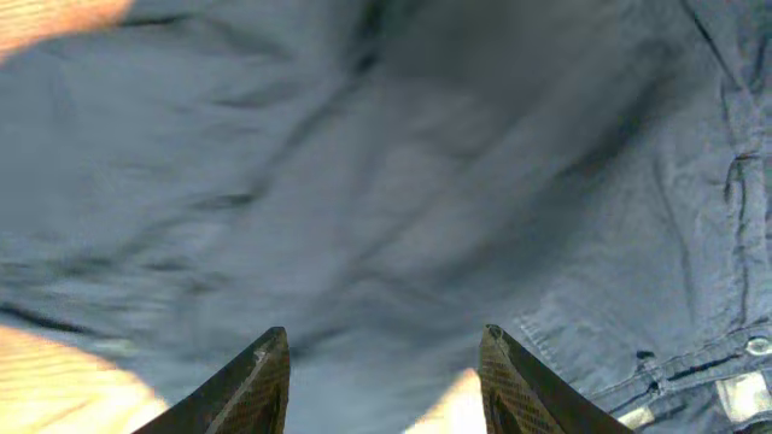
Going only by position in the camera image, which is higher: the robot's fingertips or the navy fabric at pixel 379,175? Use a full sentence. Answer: In the camera image, the navy fabric at pixel 379,175 appears higher than the robot's fingertips.
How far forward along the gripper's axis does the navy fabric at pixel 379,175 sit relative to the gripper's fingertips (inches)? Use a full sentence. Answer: Depth-wise, along the approach, the navy fabric at pixel 379,175 lies in front of the fingers by 9.5 inches.
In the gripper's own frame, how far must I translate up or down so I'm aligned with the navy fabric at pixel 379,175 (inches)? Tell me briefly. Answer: Go 1.4 inches down.
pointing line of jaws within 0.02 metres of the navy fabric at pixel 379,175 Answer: no
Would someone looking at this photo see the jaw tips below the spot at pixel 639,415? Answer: No.
